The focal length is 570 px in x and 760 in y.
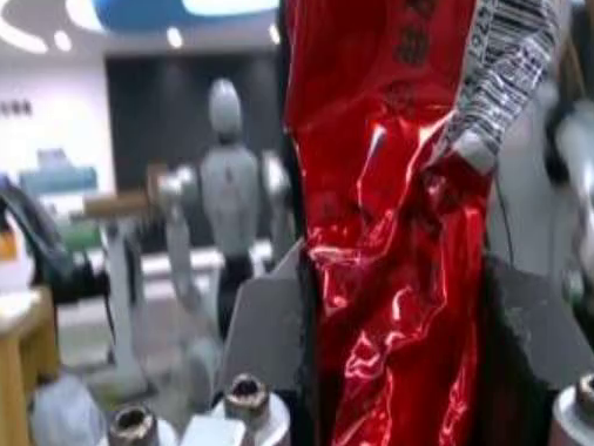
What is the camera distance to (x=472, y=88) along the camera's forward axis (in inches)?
4.42

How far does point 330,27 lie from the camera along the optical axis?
0.382 ft

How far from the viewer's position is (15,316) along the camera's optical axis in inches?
71.25

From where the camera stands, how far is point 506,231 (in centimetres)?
141.0

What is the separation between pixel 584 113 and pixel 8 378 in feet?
5.497

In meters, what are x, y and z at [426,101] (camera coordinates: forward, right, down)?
(0.114, 0.026, -0.018)

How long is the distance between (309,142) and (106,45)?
245.52 inches

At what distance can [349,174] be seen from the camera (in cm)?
11.6

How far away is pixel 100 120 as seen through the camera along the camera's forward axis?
5.917m

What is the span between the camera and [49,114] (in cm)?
590.1

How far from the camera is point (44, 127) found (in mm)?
5875

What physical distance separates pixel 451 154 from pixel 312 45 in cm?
3.2

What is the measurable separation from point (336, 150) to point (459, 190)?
2.6 centimetres

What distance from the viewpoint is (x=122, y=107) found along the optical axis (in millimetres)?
5886

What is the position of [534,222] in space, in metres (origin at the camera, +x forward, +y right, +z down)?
(1.375, 0.589, -0.002)

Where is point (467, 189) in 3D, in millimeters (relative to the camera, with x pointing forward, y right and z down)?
(112, 34, -5)
